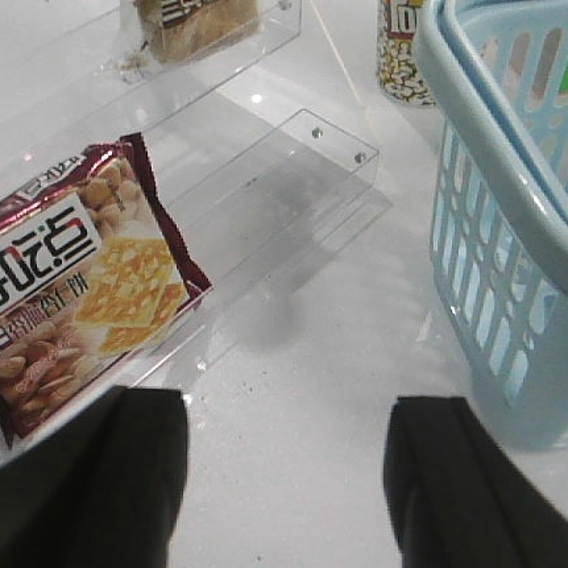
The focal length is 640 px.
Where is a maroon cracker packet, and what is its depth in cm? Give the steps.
Position in the image: (73, 276)
Edge pixels: (3, 199), (111, 365)
Span in pixels = sqrt((111 - 3)^2 + (365 - 199)^2) = 198 px
Physical span: about 11.2 cm
Depth = focal length * physical span / span in pixels = 640 * 11.2 / 198 = 36.2 cm
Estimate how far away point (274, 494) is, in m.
0.361
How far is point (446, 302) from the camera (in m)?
0.434
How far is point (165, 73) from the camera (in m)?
0.397
